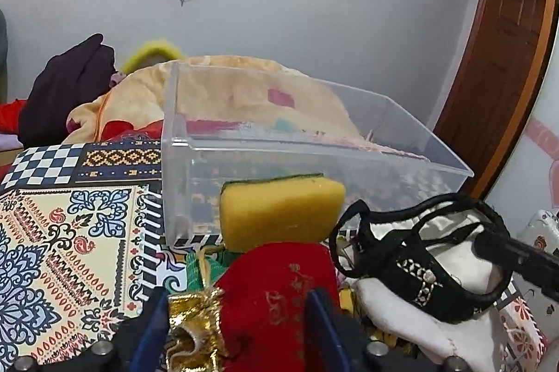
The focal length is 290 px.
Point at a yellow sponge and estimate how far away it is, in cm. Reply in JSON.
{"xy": [282, 211], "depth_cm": 13.9}
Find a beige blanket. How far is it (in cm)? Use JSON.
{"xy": [241, 84], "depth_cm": 26.0}
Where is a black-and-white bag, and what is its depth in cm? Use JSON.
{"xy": [426, 274], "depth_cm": 13.0}
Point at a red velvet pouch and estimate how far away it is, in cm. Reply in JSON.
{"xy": [278, 320], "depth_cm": 10.3}
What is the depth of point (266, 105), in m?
0.280
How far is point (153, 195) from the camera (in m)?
0.214
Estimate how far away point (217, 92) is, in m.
0.261
